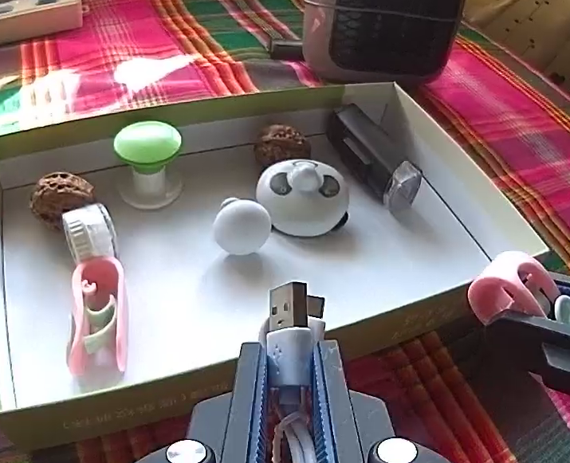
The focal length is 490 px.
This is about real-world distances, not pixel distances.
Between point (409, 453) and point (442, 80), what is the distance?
37.3 centimetres

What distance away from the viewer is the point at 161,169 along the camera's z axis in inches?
9.14

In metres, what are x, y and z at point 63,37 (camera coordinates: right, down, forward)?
(-0.185, -0.163, 0.359)

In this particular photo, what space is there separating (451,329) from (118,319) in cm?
14.6

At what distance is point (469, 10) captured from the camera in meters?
0.599

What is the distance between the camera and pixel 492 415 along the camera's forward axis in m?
0.188

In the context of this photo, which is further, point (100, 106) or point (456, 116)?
point (456, 116)

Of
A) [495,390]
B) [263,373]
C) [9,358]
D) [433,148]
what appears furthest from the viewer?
[433,148]

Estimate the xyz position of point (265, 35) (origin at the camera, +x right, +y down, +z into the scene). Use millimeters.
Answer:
(-16, -168, 399)

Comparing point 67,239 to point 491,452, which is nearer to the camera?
point 491,452

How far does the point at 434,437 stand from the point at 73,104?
28.0 centimetres

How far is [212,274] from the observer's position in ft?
0.713

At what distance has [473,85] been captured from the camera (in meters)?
0.399

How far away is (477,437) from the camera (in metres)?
0.181

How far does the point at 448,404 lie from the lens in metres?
0.190

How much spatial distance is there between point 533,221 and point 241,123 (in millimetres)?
188

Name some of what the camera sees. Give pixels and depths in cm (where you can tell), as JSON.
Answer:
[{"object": "panda-shaped gadget", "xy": [303, 196], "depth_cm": 23.5}, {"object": "green-rimmed box", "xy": [159, 411], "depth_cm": 15.8}, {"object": "green-capped spool", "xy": [147, 160], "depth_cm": 21.6}, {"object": "white ball", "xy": [241, 228], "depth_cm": 21.4}, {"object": "coiled white USB cable", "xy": [293, 336]}]

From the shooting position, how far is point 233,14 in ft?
1.394
